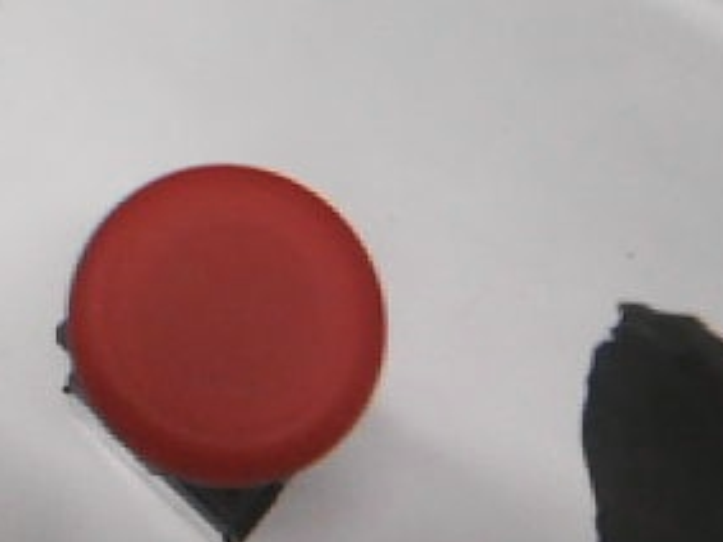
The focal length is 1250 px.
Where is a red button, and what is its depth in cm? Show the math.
Location: (226, 300)
Endpoints: (114, 212), (340, 438)
Size in the image = √((340 - 114)² + (438 - 212)²) = 320 px
True size ≈ 3.8 cm
Distance from the camera = focal length · true size / size in the image = 1250 · 3.8 / 320 = 14.8 cm
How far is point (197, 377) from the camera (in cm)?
14.5
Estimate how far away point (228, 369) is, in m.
0.145
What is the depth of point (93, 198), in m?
0.230
